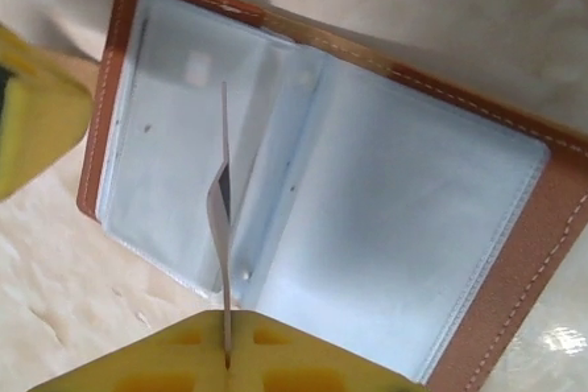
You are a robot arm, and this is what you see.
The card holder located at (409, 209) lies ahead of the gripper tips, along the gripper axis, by 5.2 cm.
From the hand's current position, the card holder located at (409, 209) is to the right.
